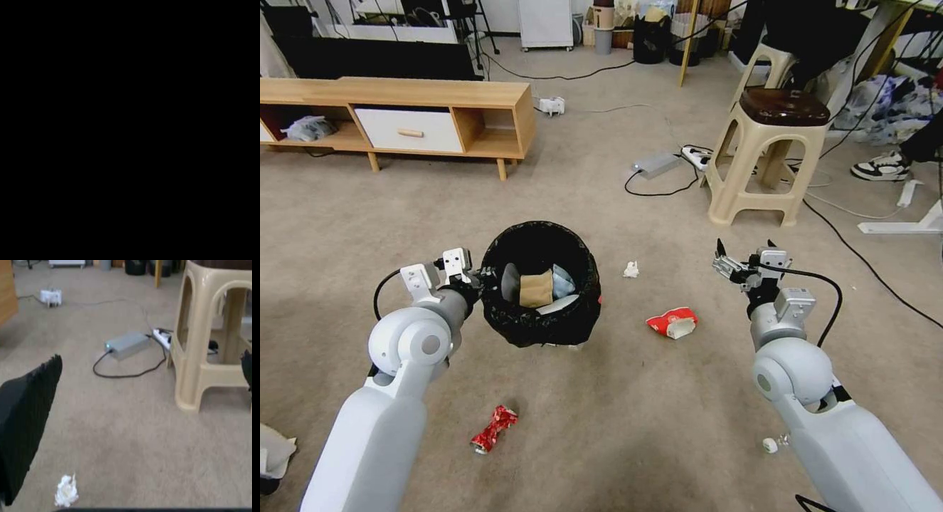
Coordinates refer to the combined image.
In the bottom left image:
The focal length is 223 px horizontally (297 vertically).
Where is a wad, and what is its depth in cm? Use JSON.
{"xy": [67, 490], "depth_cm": 58.8}
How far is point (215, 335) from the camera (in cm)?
120.4
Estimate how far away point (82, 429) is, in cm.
81.0
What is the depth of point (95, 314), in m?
1.795
